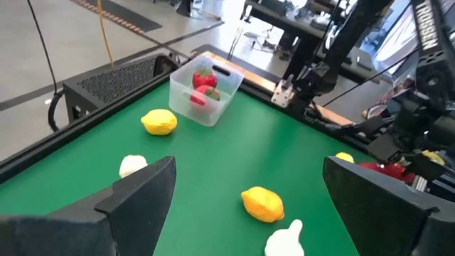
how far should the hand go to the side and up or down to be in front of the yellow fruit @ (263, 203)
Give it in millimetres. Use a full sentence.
The in-plane displacement between the gripper axis and the yellow fruit @ (263, 203) amounts to 46 millimetres right and 188 millimetres down.
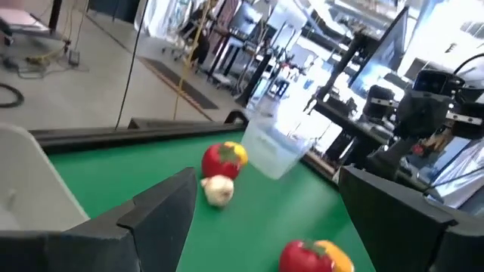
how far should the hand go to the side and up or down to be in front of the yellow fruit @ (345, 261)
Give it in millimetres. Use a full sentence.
The in-plane displacement between the gripper axis and the yellow fruit @ (345, 261) amounts to 137 millimetres right and 233 millimetres down.
